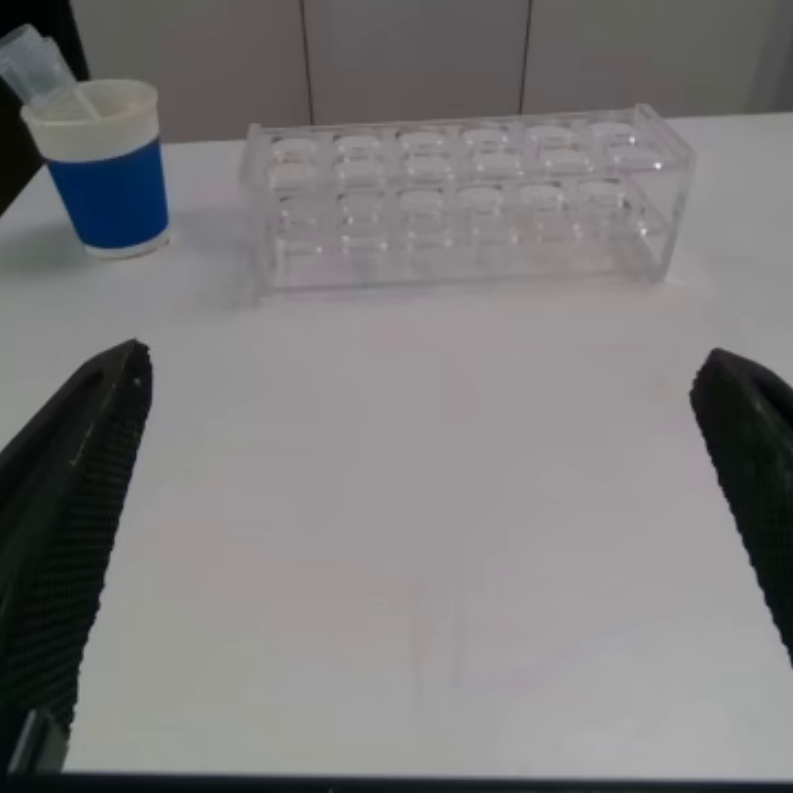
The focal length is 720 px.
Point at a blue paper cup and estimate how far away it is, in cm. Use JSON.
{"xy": [100, 153], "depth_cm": 40.7}
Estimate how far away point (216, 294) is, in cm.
42.1
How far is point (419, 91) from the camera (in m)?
1.329
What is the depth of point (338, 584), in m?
0.265
